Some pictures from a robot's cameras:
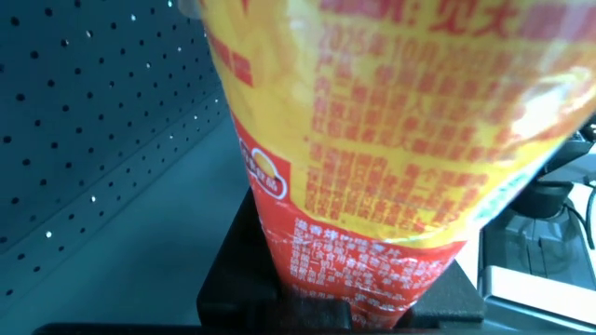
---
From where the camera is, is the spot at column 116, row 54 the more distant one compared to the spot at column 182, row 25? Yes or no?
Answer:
No
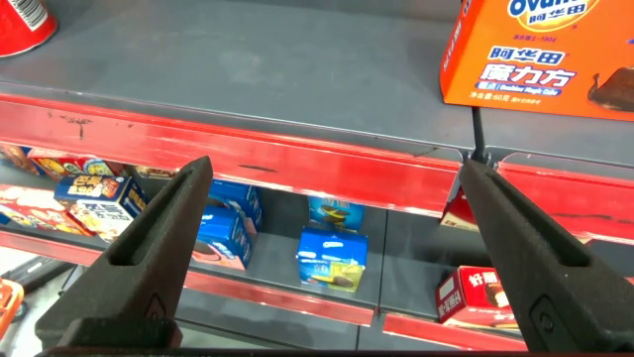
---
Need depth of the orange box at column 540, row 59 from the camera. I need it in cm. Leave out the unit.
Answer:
17.7
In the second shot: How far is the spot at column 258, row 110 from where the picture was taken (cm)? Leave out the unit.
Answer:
21.7
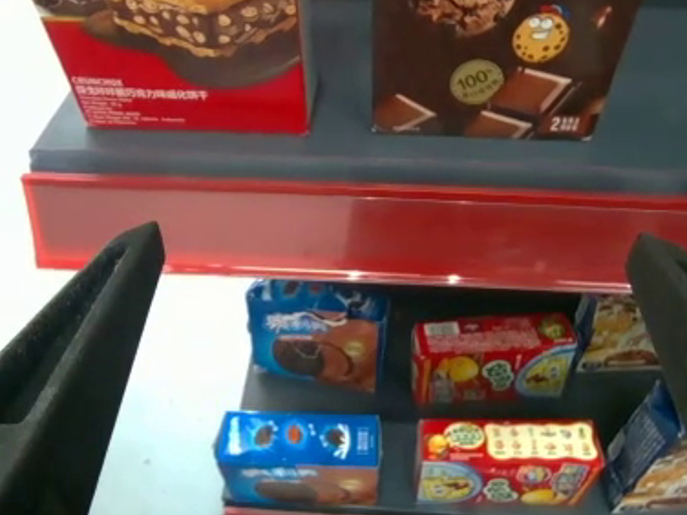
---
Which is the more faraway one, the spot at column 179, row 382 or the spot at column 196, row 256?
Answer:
spot at column 179, row 382
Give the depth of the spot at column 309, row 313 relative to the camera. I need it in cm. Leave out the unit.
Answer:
58.5
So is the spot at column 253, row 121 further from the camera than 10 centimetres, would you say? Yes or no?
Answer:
Yes
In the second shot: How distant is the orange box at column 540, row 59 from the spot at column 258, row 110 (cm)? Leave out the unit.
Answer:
16.9
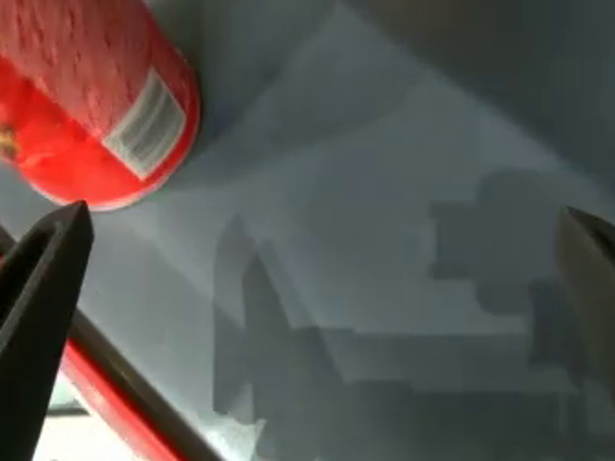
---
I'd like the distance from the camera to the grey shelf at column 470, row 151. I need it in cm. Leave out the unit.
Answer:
21.3
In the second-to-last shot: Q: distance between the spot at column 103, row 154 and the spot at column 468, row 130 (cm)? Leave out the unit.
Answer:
15.4
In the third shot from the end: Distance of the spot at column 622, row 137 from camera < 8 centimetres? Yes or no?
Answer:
No
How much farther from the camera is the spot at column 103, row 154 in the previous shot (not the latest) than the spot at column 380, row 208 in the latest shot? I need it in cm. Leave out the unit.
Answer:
4.7
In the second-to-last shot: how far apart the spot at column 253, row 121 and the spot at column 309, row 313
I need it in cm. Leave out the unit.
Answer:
34.7
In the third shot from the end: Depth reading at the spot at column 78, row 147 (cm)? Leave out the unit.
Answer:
24.5
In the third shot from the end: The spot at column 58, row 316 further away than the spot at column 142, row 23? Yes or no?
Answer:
No
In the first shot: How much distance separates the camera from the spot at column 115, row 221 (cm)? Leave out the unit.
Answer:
35.4
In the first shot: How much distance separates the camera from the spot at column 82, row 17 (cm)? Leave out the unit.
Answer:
25.4
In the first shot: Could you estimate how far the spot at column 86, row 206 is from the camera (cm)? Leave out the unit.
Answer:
31.6
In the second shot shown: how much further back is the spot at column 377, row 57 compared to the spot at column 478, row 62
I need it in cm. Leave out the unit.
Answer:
6.0
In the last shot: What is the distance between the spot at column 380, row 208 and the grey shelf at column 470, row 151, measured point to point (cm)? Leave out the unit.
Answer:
3.8
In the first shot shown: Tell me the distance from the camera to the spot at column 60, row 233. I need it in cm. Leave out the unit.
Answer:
29.9
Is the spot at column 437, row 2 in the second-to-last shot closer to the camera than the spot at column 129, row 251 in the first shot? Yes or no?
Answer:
Yes
